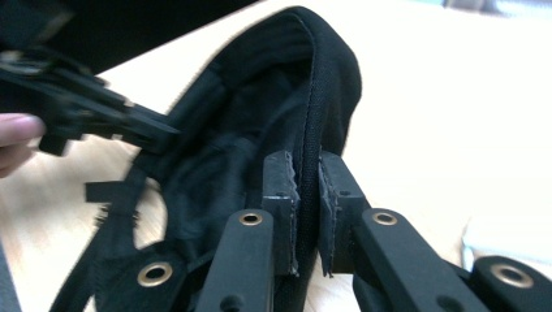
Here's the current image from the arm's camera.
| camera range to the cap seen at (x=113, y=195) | 22.4 centimetres |
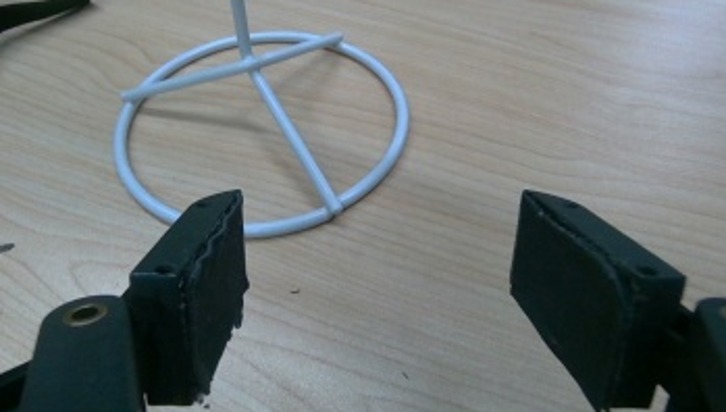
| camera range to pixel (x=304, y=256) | 16.8 centimetres |
